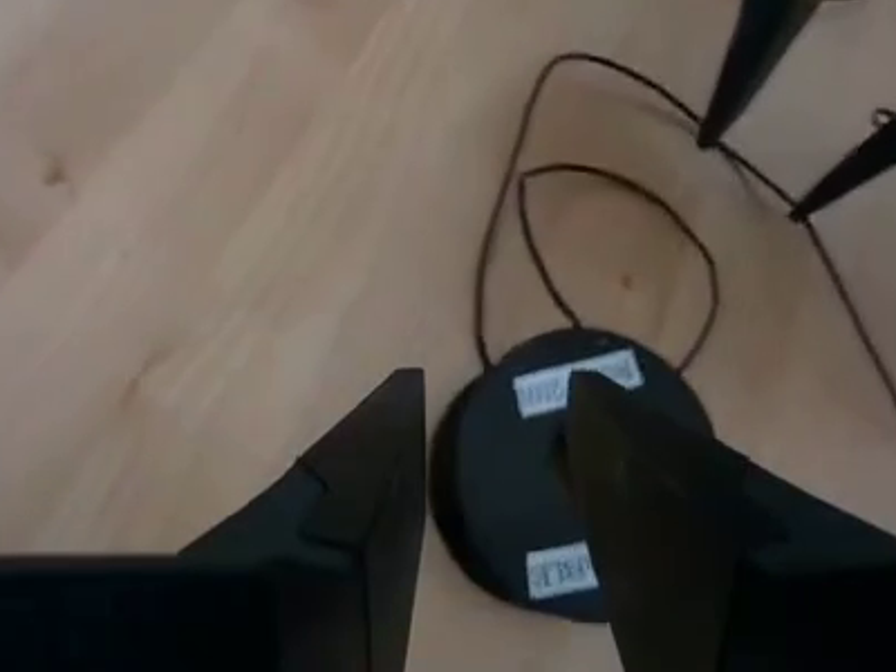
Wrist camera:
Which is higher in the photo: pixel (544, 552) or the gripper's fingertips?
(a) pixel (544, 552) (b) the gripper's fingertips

(b) the gripper's fingertips

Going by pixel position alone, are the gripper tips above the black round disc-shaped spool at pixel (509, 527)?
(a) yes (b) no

(a) yes

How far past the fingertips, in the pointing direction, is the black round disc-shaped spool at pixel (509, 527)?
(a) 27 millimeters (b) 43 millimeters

(b) 43 millimeters

